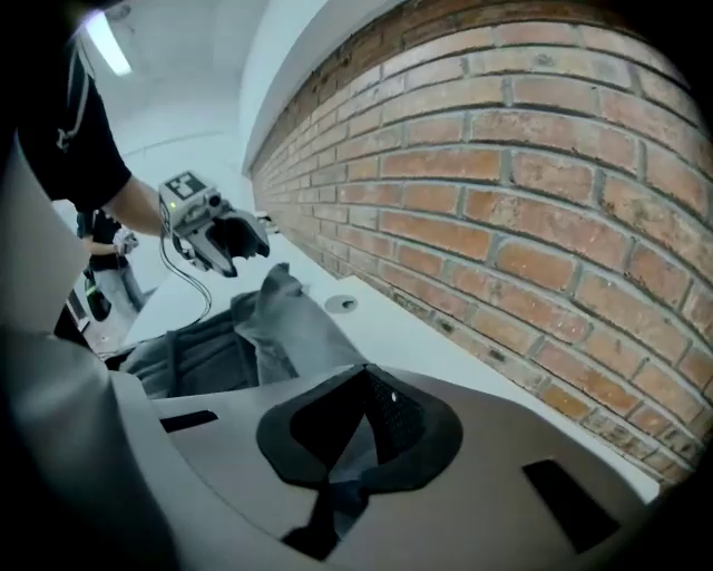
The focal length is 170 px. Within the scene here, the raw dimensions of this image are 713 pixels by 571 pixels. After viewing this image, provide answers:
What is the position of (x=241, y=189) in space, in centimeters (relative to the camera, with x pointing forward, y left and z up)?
(193.7, 182.3, 140.4)

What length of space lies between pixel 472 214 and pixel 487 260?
72 mm

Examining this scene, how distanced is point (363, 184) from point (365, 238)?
0.434 feet

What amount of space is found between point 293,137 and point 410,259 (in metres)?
0.78

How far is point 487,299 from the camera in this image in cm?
23.6

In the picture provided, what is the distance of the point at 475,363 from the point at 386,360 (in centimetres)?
13.2

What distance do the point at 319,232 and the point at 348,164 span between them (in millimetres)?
293

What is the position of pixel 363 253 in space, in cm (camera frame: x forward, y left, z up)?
(44.9, 0.5, 8.4)

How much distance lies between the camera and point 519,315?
0.652ft

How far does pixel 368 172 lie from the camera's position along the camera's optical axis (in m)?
0.35

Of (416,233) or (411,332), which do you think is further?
(416,233)

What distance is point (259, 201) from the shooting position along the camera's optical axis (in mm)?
1665

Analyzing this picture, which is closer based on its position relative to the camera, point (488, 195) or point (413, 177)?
point (488, 195)

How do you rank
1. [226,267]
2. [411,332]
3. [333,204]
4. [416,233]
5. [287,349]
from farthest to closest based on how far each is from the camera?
[333,204] > [416,233] > [411,332] > [287,349] > [226,267]

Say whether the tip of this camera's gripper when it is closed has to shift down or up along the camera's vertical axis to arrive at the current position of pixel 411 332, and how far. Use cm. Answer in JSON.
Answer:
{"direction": "down", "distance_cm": 2.6}

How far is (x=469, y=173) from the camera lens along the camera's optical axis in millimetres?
197

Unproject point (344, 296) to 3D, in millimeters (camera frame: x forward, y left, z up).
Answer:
(359, 45, -24)

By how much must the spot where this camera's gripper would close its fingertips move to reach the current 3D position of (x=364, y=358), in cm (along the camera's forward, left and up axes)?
(11.2, -0.6, -4.8)

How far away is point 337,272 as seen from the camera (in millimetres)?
602

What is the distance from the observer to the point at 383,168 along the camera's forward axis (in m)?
0.31

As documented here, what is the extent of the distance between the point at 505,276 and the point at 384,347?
0.21 meters

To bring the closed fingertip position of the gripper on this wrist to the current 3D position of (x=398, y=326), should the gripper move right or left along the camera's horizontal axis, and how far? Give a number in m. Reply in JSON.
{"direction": "right", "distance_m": 0.063}

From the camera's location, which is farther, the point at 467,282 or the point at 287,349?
the point at 467,282

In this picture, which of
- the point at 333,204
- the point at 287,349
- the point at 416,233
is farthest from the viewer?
the point at 333,204

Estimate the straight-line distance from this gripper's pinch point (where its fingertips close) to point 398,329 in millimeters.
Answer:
178

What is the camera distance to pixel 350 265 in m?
0.52

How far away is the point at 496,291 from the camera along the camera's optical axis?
0.727ft
